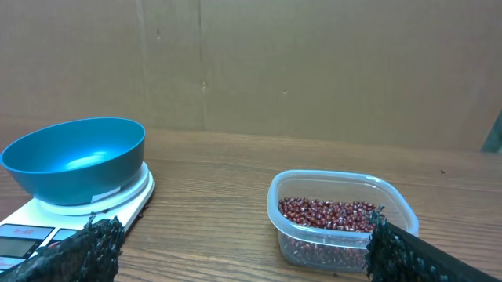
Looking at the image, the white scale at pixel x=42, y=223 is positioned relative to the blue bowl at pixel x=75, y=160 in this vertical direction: down.
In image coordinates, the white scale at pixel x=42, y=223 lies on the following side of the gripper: left.
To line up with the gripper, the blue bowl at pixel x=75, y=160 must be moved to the right in this image.
